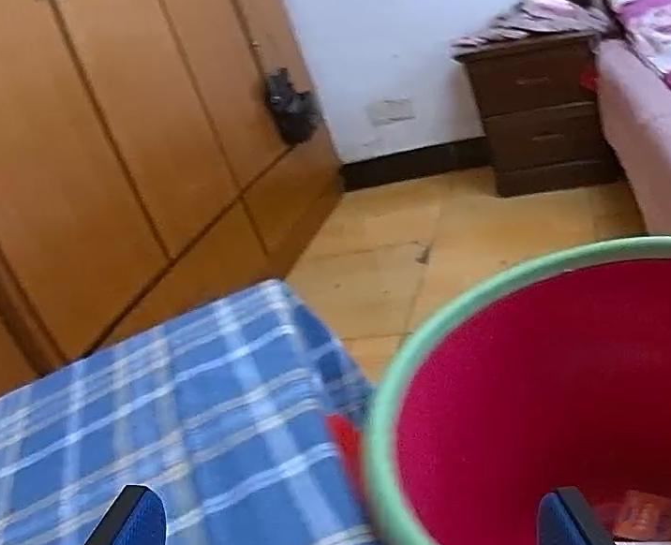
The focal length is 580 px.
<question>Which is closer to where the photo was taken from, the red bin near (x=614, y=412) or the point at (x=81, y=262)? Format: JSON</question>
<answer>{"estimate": "red bin near (x=614, y=412)"}</answer>
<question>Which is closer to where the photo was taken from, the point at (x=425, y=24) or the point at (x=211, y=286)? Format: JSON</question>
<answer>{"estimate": "point at (x=211, y=286)"}</answer>
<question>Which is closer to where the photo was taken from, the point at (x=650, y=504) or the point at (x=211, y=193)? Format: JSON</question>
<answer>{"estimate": "point at (x=650, y=504)"}</answer>
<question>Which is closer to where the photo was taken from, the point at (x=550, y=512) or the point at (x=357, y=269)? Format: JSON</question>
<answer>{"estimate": "point at (x=550, y=512)"}</answer>
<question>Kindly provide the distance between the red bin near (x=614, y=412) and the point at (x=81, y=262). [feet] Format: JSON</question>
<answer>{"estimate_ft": 3.3}</answer>
